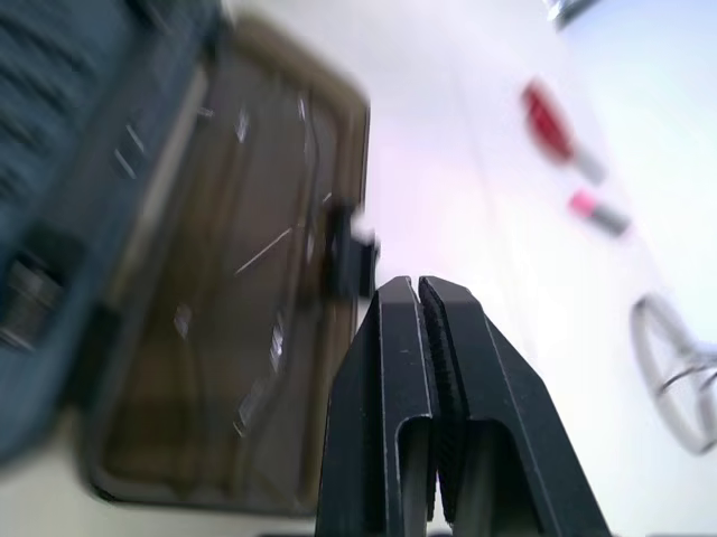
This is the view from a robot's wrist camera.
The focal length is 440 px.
depth to the point at x=62, y=62 (meters) = 0.137
the point at x=188, y=118 camera distance (meters) = 0.183
line length the point at x=70, y=219 to the point at x=150, y=111 (meters) = 0.054
the point at x=431, y=291 to the point at x=62, y=62 straight line (meters) = 0.137
